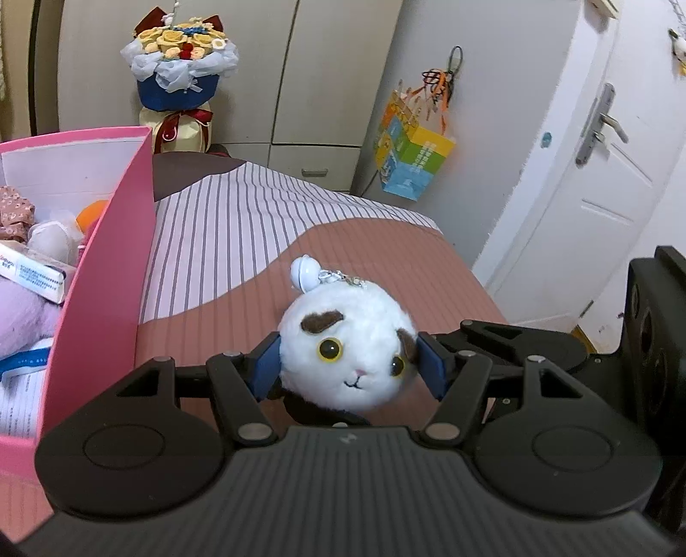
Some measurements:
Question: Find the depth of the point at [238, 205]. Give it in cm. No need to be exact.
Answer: 36 centimeters

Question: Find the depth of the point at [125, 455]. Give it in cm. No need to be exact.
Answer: 4 centimeters

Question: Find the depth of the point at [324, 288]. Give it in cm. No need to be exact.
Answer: 16 centimeters

